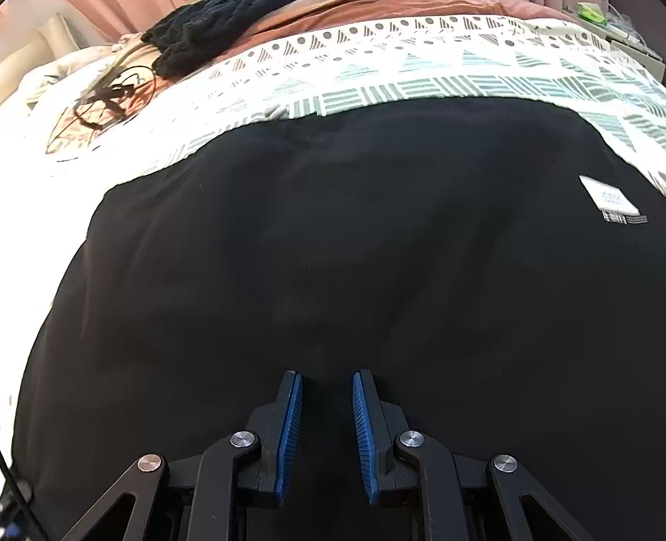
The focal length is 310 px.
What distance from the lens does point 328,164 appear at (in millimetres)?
165

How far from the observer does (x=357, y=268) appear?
0.129 meters

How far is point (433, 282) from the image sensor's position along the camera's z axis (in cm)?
11.9

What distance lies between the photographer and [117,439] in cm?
11.2

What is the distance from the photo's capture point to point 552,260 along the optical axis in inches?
4.50

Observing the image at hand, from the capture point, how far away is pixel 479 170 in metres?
0.140

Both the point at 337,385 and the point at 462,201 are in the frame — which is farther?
the point at 462,201

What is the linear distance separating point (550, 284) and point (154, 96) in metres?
0.743

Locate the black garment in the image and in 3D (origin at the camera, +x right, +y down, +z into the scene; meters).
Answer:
[350,257], at (0.008, -0.006, 0.132)

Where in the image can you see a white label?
[609, 200]

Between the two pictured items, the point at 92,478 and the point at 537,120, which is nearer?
the point at 92,478

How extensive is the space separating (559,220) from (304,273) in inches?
5.00

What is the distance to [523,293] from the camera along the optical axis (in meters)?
0.110

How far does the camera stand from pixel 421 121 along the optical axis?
16.9cm

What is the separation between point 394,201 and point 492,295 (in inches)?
2.43

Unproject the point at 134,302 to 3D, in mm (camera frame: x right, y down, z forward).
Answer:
(-111, 16, 148)

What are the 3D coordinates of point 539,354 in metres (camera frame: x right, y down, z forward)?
(0.079, 0.030, 0.096)

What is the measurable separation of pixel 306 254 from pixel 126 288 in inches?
4.48

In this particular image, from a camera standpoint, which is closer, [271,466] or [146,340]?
[271,466]

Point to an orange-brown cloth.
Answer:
(375, 10)
